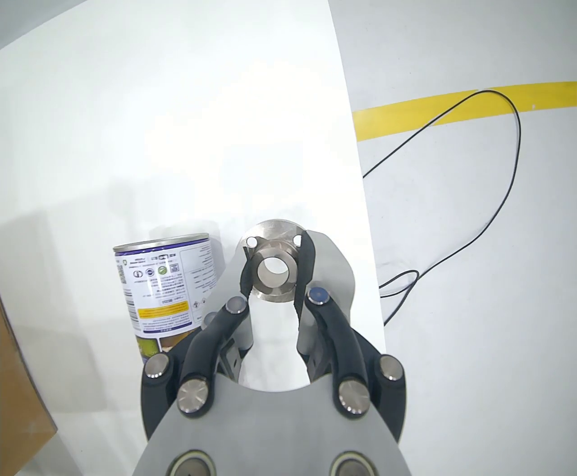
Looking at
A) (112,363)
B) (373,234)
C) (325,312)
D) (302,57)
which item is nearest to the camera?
(325,312)

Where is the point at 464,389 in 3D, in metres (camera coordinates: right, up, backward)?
(0.688, -0.587, -0.804)

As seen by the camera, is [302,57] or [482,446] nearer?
[302,57]

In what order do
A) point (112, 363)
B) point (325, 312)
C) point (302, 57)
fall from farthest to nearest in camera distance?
point (112, 363) → point (302, 57) → point (325, 312)

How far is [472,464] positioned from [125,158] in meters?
1.56

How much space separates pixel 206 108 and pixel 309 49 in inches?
3.86

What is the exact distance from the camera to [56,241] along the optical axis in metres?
0.20

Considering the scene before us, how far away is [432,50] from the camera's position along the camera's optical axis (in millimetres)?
679

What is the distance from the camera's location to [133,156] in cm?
18.2

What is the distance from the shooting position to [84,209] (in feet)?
0.62

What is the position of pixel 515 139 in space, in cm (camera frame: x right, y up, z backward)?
(80.5, 34.7, -70.4)

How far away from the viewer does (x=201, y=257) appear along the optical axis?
0.15 meters

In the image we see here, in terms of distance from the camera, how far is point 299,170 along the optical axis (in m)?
0.18

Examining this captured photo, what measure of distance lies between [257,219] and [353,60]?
2.627 feet

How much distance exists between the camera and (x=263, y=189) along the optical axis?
0.609 ft

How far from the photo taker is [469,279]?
760 mm

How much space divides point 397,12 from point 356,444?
108.8cm

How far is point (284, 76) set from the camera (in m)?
0.17

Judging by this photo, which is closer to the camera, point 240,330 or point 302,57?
point 240,330

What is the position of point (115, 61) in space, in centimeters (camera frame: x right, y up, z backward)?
(-14.8, 15.2, -17.0)

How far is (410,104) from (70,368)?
1.00 meters

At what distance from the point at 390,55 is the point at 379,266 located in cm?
71.6
